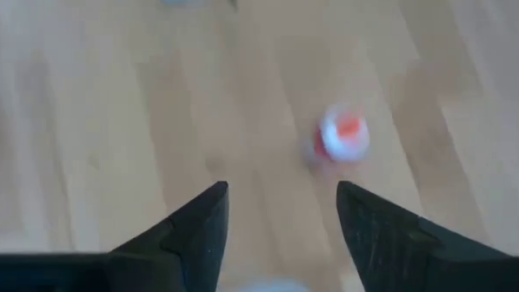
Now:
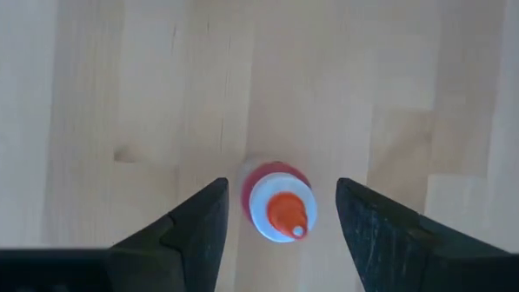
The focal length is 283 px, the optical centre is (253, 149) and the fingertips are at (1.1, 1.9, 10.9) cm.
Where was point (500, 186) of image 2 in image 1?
[498, 96]
